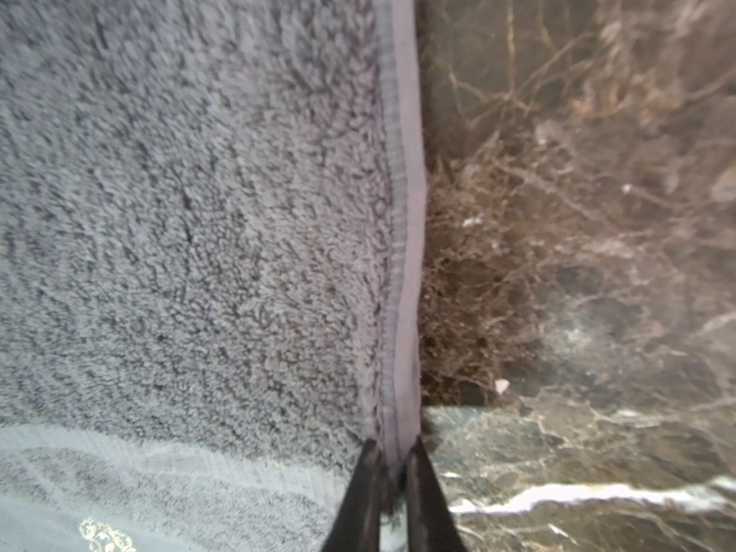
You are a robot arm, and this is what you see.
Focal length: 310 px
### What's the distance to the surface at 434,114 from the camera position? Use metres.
0.077 metres or so.

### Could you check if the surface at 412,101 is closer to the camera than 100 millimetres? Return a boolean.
True

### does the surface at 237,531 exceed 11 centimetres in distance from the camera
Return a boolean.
True

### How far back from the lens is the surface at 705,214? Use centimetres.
Depth: 6.6 centimetres.

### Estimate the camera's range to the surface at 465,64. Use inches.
The depth is 2.8 inches.

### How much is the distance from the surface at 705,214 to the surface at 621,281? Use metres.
That's roughly 0.022 metres.

